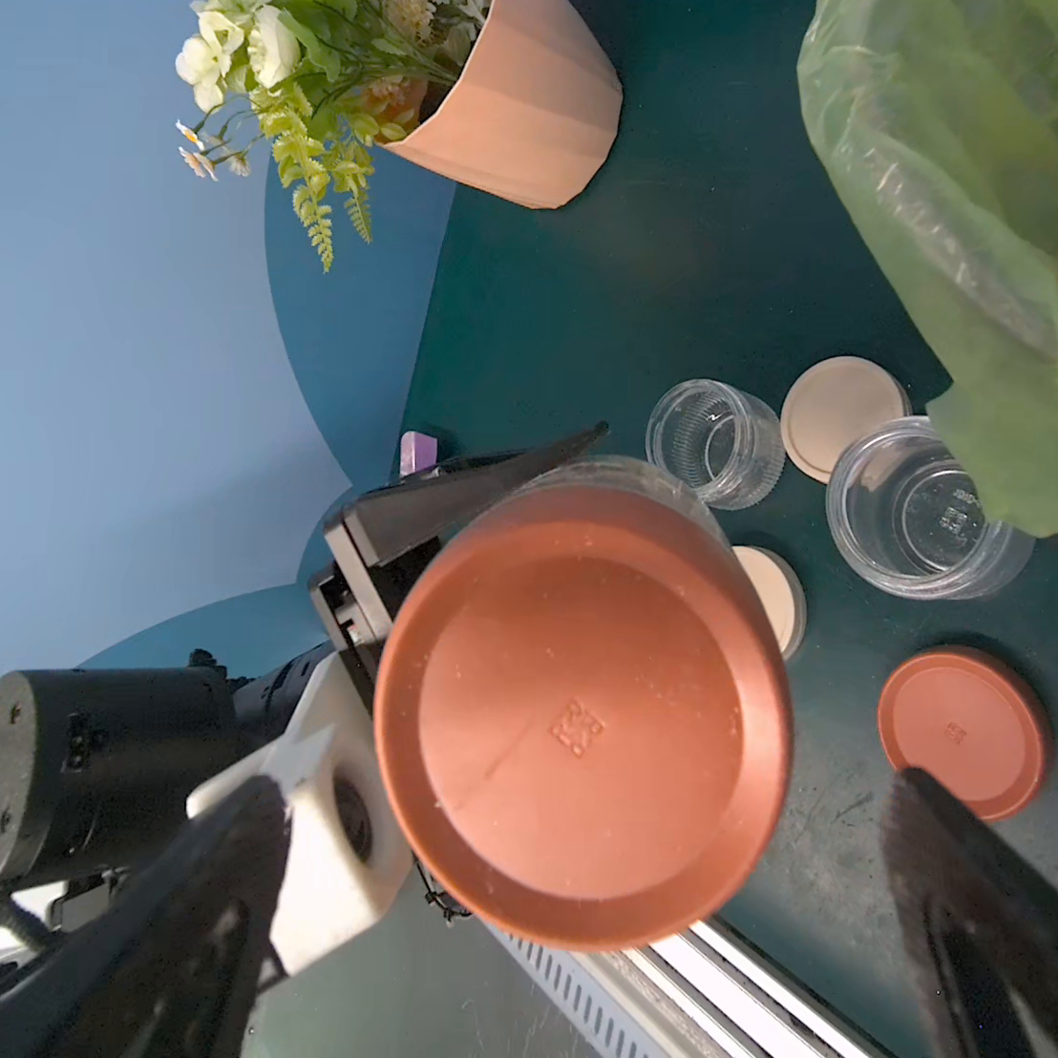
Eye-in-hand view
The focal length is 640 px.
Prompt: Tell me the width of the rust-red lid @ x=581, y=697 in the real world.
Response: Roughly 7.4 cm.

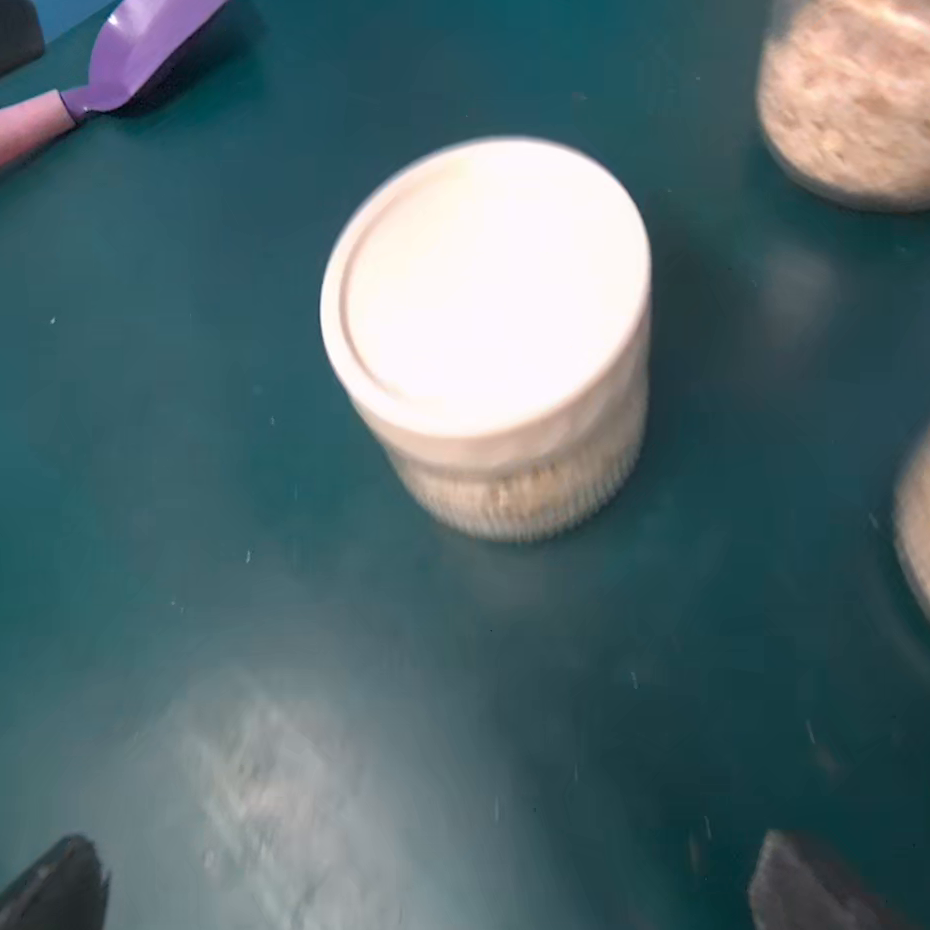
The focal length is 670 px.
Prompt: Tell me the width of the lid @ x=488, y=275 in the real world.
Response: Roughly 7.8 cm.

